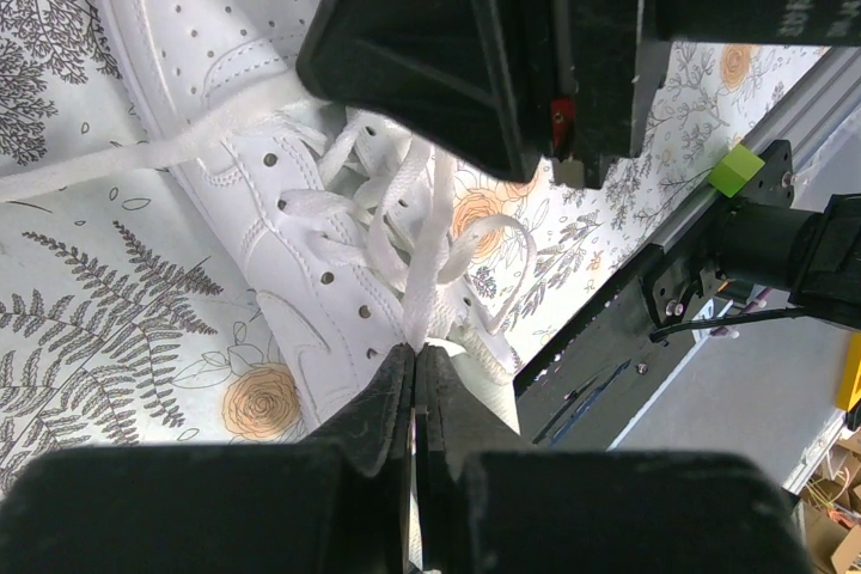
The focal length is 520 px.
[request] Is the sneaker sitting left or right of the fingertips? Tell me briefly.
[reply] left
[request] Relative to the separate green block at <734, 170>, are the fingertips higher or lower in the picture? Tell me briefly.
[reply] In the picture, the fingertips appear lower than the separate green block at <734, 170>.
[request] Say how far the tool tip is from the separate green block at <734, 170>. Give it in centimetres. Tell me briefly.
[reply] About 36 cm.
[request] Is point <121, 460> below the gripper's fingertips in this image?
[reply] Yes.
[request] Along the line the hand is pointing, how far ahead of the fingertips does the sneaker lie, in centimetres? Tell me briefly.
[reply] Approx. 3 cm.
